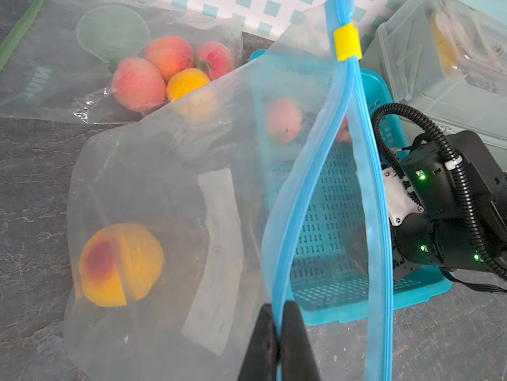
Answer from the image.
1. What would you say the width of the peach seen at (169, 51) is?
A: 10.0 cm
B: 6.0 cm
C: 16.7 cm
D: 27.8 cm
B
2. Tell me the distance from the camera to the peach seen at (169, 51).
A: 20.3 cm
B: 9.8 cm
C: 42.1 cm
C
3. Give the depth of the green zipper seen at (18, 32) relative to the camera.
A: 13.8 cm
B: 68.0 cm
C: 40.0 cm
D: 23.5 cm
C
